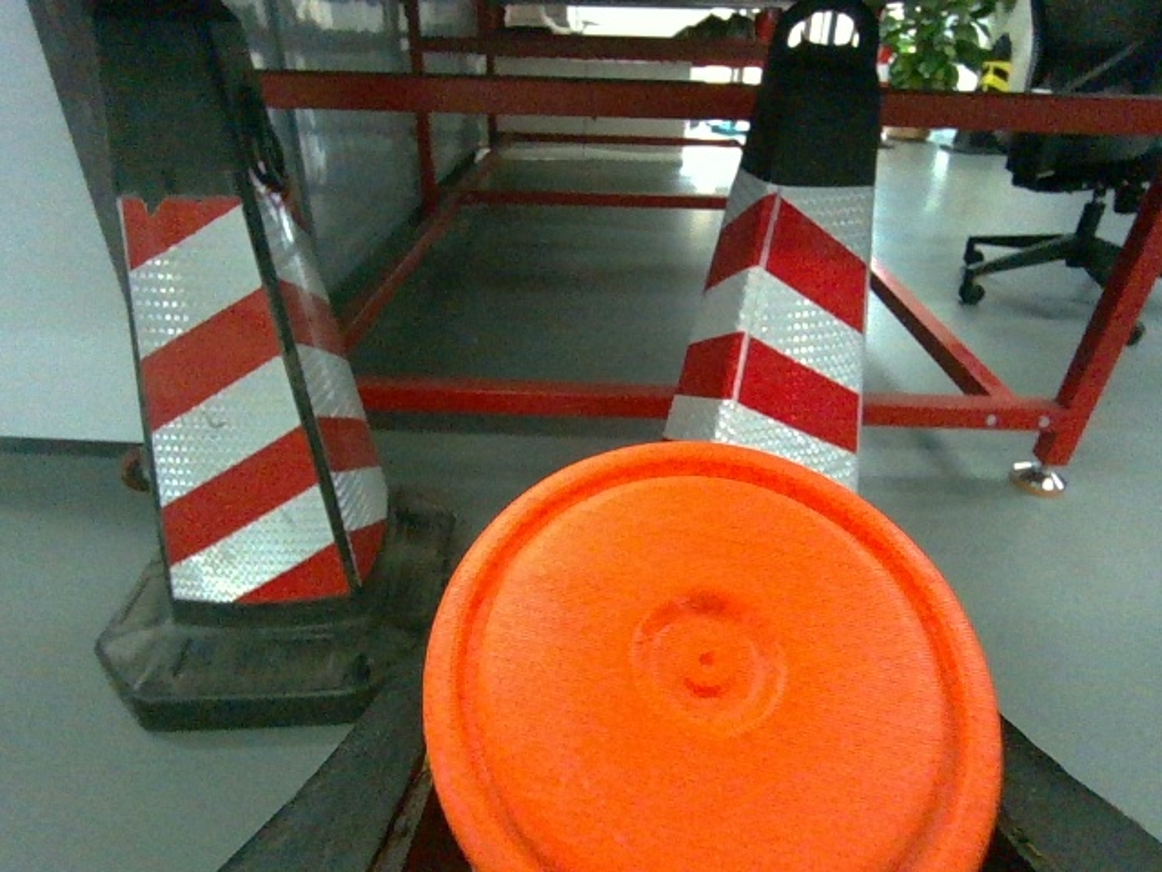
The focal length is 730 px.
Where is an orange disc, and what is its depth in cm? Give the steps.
Position in the image: (699, 663)
Endpoints: (429, 657), (983, 657)
Size in pixels = 983 - 429 = 554 px
True size: about 4.9 cm
Distance from the camera = focal length * true size / size in pixels = 730 * 4.9 / 554 = 6.5 cm
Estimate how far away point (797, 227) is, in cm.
66.6
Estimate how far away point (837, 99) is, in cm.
63.0
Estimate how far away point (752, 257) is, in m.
0.682
